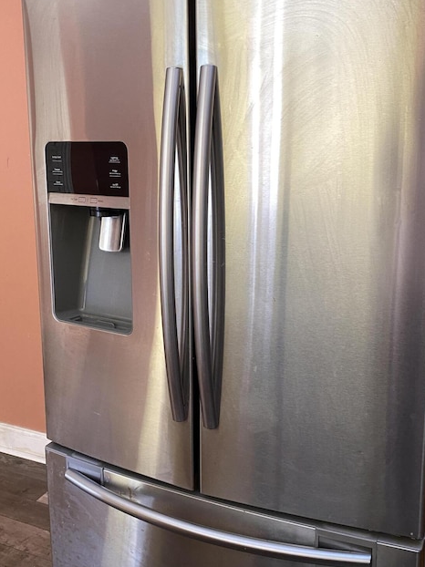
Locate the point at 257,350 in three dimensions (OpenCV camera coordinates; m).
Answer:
(0.09, 0.13, 1.23)

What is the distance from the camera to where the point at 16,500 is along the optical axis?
101 inches

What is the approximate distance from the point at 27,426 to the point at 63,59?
6.65ft

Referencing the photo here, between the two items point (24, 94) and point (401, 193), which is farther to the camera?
point (24, 94)

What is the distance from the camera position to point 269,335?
3.96 feet

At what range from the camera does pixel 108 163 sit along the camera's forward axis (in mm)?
1319

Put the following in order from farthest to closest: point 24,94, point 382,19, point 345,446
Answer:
point 24,94
point 345,446
point 382,19

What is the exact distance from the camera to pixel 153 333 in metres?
1.33

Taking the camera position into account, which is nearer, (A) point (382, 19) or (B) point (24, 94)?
(A) point (382, 19)

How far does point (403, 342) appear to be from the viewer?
44.1 inches

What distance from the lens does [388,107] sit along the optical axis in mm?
1039

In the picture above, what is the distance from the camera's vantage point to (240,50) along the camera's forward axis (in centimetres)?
112

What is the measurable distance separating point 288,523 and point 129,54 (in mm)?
1017

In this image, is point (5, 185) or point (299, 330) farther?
point (5, 185)

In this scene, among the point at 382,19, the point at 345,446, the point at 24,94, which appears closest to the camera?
the point at 382,19

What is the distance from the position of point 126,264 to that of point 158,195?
0.88 ft

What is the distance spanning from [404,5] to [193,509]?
109cm

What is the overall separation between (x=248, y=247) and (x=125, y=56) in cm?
47

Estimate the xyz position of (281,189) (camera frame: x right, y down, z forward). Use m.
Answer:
(0.13, -0.18, 1.14)

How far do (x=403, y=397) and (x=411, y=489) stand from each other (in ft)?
0.60

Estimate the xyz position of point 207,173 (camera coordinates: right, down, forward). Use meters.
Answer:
(-0.01, -0.21, 1.15)

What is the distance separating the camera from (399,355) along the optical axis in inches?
44.4

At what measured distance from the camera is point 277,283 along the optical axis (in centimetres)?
118
